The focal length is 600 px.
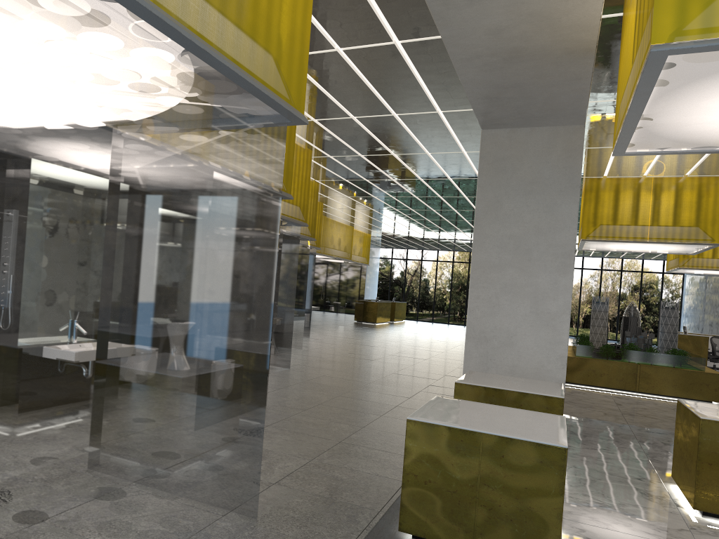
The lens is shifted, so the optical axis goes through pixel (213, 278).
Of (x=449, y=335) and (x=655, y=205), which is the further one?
(x=449, y=335)

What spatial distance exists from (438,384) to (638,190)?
7.70 m

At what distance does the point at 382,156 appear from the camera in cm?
1608

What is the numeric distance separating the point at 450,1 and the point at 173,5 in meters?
3.81

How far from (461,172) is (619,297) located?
33.0m

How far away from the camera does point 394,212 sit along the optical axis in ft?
89.6

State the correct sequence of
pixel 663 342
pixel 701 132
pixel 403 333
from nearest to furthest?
pixel 701 132 < pixel 663 342 < pixel 403 333

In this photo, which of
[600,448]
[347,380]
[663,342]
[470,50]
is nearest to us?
[470,50]

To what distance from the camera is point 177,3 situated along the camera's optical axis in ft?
12.7

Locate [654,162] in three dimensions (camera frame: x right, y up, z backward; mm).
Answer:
(10782, 2844, -14664)

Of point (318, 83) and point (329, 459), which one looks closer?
point (329, 459)

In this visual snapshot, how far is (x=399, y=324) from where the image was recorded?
4200 cm

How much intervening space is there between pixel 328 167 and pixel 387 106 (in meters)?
6.31

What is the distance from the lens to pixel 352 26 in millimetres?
8251

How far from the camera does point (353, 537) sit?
218 inches

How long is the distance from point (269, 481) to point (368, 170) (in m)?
13.3

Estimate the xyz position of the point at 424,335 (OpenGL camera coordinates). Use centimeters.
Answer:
(1170, -314, -3334)

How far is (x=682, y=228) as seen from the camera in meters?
15.7

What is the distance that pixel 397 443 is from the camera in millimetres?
9075

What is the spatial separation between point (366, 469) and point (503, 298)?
485 cm

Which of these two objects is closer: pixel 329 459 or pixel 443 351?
pixel 329 459

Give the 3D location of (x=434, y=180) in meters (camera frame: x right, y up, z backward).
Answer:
(6.97, 3.10, -18.86)

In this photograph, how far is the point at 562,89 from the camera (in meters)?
8.53
